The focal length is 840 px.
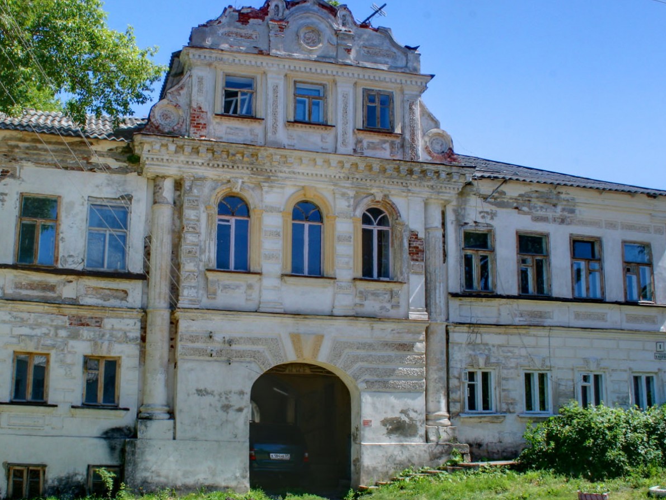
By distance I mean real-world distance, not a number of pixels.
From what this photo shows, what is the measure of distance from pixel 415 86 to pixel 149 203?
6882 mm

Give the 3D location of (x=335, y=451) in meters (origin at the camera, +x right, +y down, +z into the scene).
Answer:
(0.05, 5.16, 21.50)

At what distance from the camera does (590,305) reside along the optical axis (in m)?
21.4

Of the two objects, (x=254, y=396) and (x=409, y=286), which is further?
(x=254, y=396)

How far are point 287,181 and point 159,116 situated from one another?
3.14 m

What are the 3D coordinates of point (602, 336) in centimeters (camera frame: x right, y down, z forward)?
(665, 213, 2126)

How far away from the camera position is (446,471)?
60.0 feet

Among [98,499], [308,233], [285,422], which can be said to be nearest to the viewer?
[98,499]

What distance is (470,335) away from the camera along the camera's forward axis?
20.1 metres

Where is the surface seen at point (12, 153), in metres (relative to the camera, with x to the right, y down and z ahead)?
(-6.84, -2.05, 17.61)

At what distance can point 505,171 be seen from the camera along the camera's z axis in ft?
72.2

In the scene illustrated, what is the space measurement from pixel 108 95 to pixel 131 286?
4765 mm

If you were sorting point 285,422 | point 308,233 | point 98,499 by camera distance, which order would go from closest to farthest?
point 98,499 < point 308,233 < point 285,422

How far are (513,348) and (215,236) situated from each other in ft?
25.4

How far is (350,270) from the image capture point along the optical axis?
18.9 m

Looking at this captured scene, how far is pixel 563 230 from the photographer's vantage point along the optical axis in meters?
21.7

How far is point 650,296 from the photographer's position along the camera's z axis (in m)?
22.1

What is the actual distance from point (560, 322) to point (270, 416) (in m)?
10.2

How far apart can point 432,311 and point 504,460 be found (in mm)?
3832

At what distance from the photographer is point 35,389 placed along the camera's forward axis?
16.9 metres

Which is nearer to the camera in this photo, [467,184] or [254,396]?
[467,184]

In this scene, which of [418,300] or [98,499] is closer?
[98,499]

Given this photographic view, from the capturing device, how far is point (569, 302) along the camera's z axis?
69.4 ft
